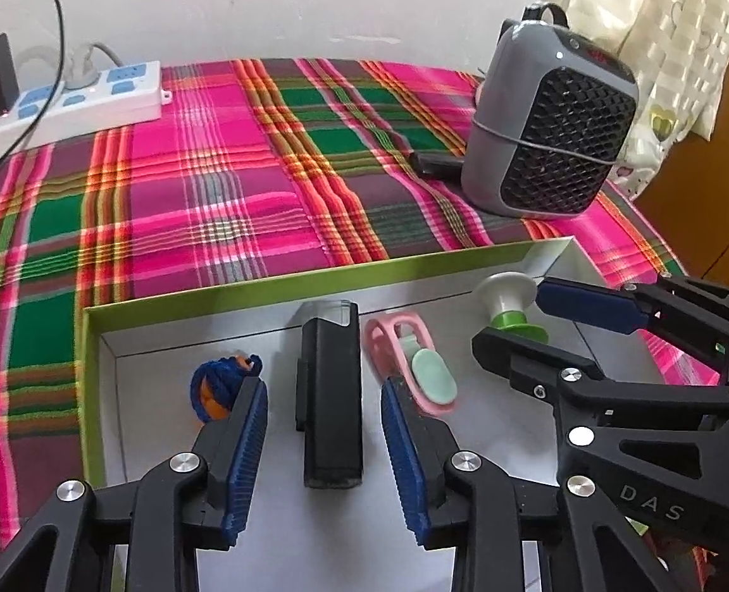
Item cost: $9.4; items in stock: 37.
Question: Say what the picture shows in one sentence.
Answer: Black gripper jaws with blue pads are positioned over an open box of small items on a colourful plaid cloth.

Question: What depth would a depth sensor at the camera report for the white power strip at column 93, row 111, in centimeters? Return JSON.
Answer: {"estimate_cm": 21}

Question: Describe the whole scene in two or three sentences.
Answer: A shallow box with a green rim and a pale interior sits on a brightly coloured plaid cloth, holding a few small objects, including a black rectangular one and a pink and mint-green one. Black gripper jaws with blue pads reach in from the bottom and the right. Behind the box are a grey device with a dark grille and a white power strip.

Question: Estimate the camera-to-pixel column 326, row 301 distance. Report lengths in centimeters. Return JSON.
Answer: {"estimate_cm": 14}

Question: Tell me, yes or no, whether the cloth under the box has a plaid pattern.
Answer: Yes, it is plaid.

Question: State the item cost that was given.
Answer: The item cost is $9.4.

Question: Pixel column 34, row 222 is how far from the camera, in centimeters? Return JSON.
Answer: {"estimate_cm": 16}

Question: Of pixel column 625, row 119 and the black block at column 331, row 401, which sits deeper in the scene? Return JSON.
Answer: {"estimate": "pixel column 625, row 119"}

